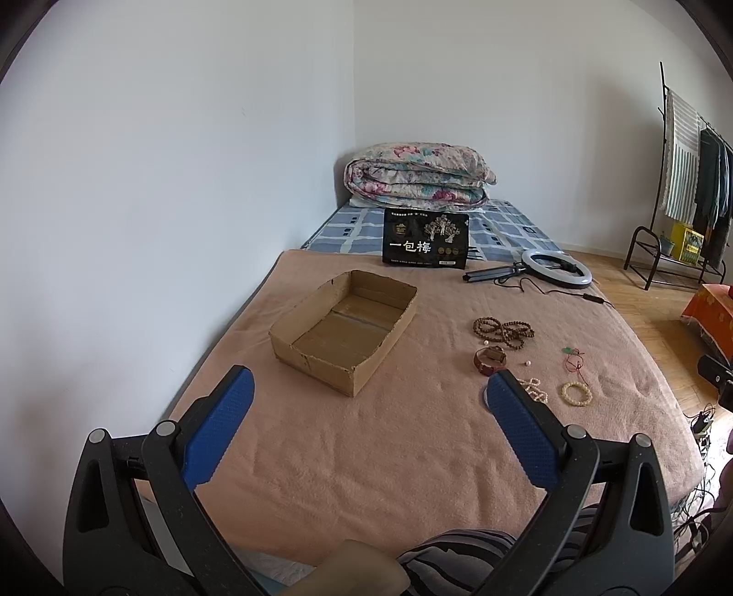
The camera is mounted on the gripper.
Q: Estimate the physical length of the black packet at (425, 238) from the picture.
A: Roughly 237 millimeters at its longest.
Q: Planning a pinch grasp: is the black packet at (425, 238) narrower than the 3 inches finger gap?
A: no
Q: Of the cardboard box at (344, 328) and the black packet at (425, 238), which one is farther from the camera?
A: That would be the black packet.
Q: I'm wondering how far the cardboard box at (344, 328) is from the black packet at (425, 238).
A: approx 355 millimeters
